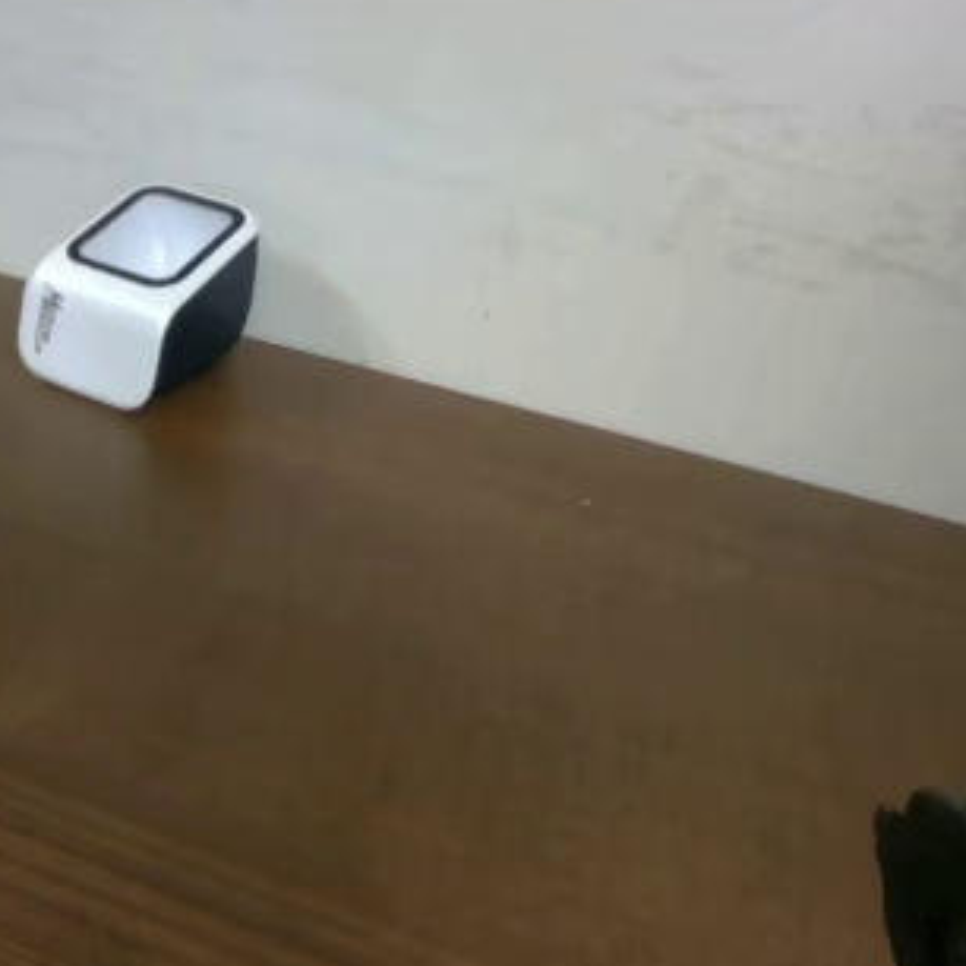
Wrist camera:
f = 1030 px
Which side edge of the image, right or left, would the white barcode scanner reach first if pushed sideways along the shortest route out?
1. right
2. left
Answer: 2.
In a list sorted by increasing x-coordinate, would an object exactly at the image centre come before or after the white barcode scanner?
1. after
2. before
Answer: 1.
